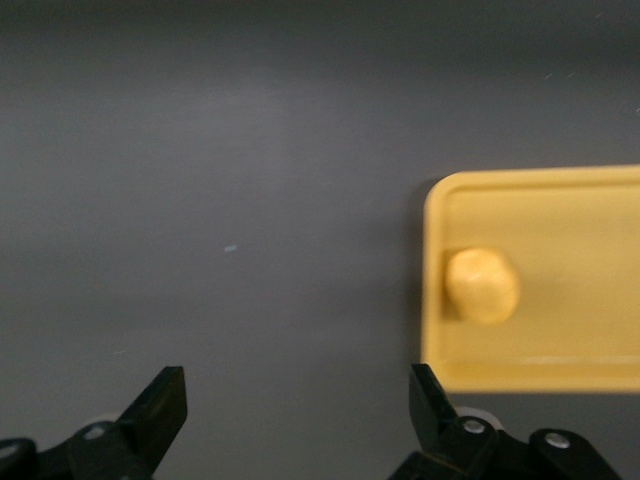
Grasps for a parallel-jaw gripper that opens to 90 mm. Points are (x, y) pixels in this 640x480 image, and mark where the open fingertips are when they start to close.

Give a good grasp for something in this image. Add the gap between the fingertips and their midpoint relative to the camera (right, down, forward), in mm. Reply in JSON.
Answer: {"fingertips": [[447, 309], [508, 255]], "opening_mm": 90, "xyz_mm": [174, 44, 436]}

